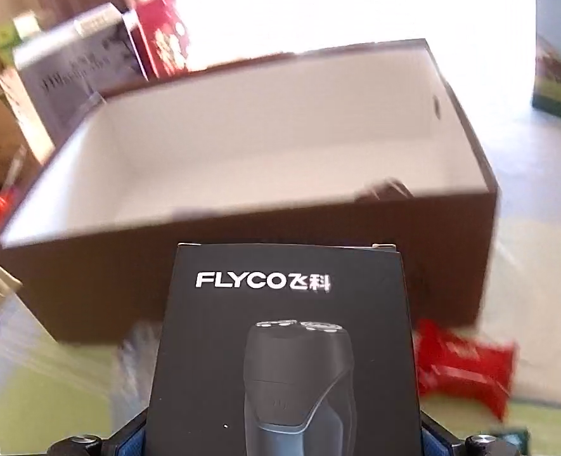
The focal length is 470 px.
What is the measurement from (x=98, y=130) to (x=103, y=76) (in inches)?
3.24

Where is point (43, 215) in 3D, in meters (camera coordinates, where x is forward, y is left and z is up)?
(0.373, 0.203, 0.017)

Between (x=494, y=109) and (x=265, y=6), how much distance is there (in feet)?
3.707

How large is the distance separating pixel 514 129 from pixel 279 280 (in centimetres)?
44.2

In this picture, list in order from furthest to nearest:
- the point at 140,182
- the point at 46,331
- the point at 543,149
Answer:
1. the point at 140,182
2. the point at 543,149
3. the point at 46,331

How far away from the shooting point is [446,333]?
0.276 m

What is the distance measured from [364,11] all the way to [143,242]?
5.077 ft

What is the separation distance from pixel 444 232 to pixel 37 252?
25.7 cm

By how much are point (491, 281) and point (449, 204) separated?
5.06 inches

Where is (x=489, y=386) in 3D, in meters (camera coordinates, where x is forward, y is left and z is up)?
(0.248, -0.124, -0.090)

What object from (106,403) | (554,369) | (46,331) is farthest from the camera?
(46,331)

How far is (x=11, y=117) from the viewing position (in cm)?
107.7

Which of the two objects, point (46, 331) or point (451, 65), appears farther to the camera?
point (451, 65)

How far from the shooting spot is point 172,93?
0.470 metres

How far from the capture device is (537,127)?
473 millimetres

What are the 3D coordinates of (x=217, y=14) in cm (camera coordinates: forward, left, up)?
(151.7, 21.5, 74.4)

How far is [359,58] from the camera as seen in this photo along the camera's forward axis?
42.8 centimetres

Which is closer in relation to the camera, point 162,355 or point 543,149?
point 162,355

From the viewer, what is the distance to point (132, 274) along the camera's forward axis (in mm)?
296

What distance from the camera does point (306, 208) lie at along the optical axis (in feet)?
0.810

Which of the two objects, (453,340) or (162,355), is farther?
(453,340)

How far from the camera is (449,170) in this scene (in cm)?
38.7

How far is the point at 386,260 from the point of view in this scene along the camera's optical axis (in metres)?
0.142
